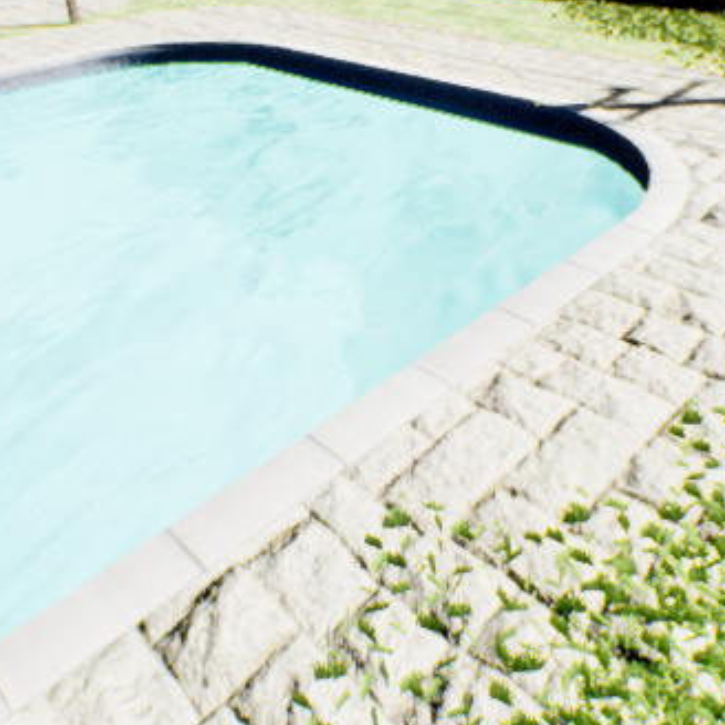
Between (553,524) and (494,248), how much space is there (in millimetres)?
7083

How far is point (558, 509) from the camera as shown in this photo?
3414mm

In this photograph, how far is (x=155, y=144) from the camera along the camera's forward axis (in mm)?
12790

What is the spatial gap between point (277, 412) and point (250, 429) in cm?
41

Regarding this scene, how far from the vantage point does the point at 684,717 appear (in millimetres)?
2612

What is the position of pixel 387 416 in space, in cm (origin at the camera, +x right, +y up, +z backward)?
(14, -27, -390)

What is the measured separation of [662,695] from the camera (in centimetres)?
271

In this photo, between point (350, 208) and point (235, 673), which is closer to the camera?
point (235, 673)

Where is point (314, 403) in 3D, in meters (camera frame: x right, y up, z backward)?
(-0.56, -0.43, -8.45)

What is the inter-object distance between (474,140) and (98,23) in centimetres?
904

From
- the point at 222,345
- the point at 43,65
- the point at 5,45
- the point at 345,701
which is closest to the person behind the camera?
the point at 345,701

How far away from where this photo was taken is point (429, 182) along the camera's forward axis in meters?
10.2

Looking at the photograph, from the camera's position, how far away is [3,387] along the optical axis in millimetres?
8692

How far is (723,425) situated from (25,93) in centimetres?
1132

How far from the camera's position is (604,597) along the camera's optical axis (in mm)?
3006

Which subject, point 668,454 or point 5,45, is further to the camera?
point 5,45

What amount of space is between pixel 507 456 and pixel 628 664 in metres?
1.14

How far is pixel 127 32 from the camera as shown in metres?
12.8

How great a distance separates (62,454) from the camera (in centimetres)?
775

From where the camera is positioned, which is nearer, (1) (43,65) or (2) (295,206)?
(1) (43,65)

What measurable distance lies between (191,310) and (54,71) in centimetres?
490

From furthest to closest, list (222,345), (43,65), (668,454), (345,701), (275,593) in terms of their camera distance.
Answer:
(43,65), (222,345), (668,454), (275,593), (345,701)

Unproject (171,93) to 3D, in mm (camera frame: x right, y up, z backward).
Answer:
(-3484, 4910, -12327)
